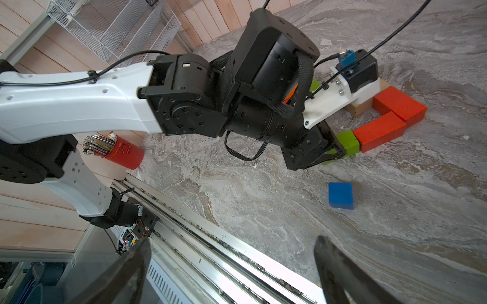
[request] how far left or right do the fingers have to go to be in line with the blue cube
(in cm)
[reply] right: 16
[request] How far to the side of the end effector does the green block near x=345, y=137 lie, in cm?
[reply] right: 19
[request] Determine whether the red brick near x=386, y=128 is within 20cm of the end-effector fingertips.
[reply] no
[request] Ignoring left-right and up-down, how far ahead of the fingers along the approach axis is the blue cube, in cm? Digits only.
[reply] 14
[request] How far does the green block near x=345, y=137 lie from the point of view of this shot, in cm? Digits only.
[reply] 28
